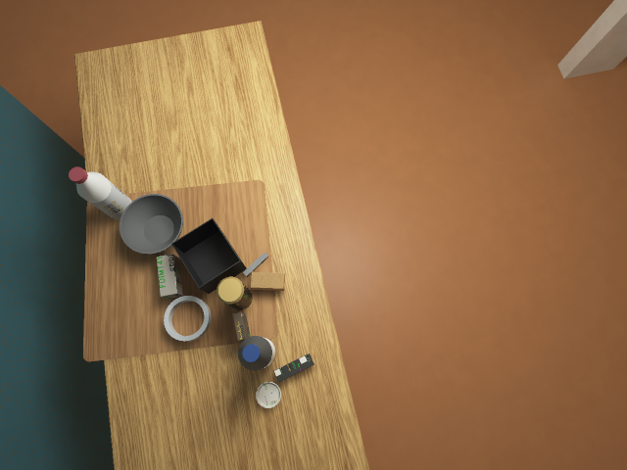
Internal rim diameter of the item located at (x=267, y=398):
4.9 centimeters
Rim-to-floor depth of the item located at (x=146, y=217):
4.9 centimeters
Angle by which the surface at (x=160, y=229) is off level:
0 deg
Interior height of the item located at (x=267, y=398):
0.7 centimeters
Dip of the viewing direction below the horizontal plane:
74 deg
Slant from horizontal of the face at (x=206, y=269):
0 deg
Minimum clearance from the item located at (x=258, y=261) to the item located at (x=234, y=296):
2.3 centimeters
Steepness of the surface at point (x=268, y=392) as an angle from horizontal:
0 deg
